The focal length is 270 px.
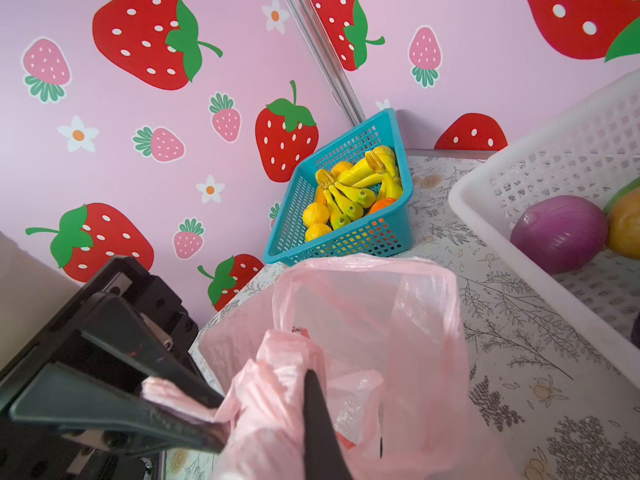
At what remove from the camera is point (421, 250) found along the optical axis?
42.3cm

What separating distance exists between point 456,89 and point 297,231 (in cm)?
37.4

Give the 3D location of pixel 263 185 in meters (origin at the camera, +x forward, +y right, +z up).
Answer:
(0.679, -0.146, 0.132)

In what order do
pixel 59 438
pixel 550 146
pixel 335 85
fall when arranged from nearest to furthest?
pixel 59 438 < pixel 550 146 < pixel 335 85

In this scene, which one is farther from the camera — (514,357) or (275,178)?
(275,178)

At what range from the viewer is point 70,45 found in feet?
1.474

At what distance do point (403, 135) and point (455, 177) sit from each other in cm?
22.2

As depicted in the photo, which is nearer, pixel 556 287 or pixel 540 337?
pixel 556 287

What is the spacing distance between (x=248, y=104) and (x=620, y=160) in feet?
2.009

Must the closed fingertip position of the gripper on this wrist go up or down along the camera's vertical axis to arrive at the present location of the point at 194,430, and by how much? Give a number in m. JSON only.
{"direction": "down", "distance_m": 0.018}

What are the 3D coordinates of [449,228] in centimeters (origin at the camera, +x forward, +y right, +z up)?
(42.2, 19.4, 1.7)

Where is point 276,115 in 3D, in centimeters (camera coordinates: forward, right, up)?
(64.7, -10.8, 28.5)

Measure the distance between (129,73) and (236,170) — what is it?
0.266 metres

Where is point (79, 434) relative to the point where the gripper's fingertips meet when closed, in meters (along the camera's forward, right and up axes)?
(0.020, -0.101, -0.034)

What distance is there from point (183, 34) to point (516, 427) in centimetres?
75.0

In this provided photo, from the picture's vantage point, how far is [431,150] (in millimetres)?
614

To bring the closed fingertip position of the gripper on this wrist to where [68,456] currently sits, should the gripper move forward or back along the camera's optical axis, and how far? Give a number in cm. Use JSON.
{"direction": "forward", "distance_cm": 3.0}

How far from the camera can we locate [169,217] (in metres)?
0.598

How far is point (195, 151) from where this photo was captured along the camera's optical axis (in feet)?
1.924

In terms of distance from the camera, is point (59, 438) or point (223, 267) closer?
point (59, 438)

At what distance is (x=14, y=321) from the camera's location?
11.0 centimetres

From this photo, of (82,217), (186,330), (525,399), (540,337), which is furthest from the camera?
(82,217)

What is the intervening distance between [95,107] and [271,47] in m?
0.384

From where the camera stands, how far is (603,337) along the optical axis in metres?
0.164

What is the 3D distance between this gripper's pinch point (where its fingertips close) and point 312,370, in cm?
1.0

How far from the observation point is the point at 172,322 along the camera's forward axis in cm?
16.8

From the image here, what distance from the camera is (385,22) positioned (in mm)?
491
